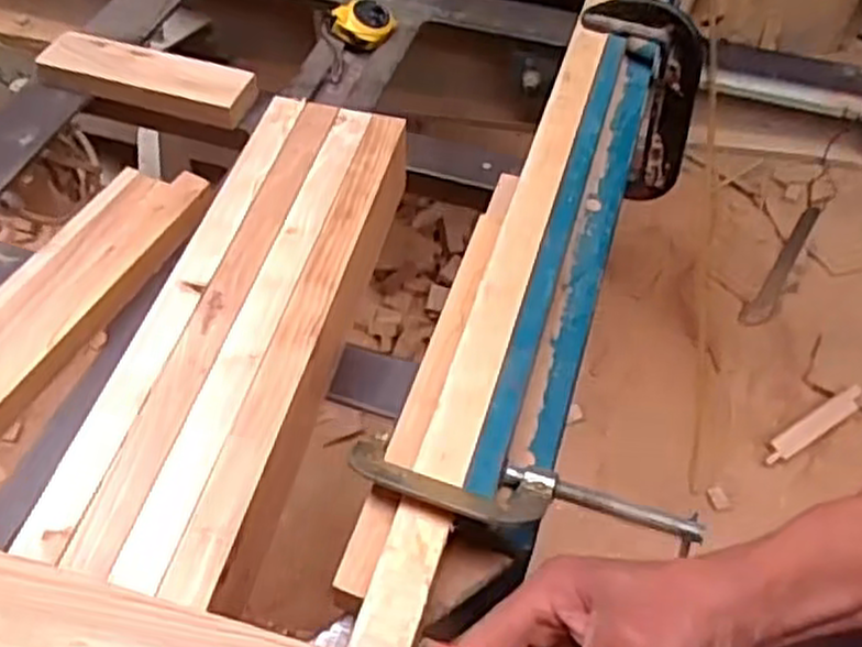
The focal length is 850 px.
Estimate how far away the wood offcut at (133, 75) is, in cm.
83.0
